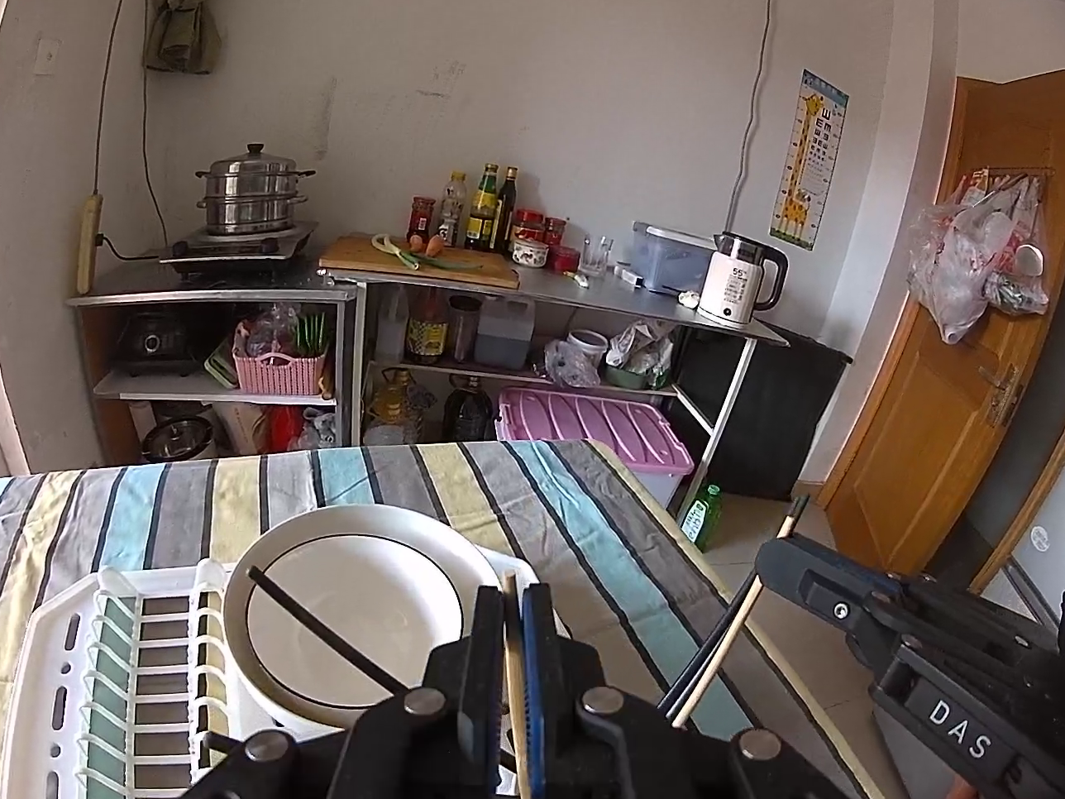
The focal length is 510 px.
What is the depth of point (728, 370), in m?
1.456
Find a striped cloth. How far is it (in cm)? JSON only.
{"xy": [565, 506], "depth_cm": 48.7}
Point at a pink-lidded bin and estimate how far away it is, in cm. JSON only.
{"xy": [642, 439], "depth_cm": 143.9}
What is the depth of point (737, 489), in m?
1.877
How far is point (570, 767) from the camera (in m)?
0.069
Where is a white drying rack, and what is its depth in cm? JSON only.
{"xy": [124, 671], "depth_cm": 24.1}
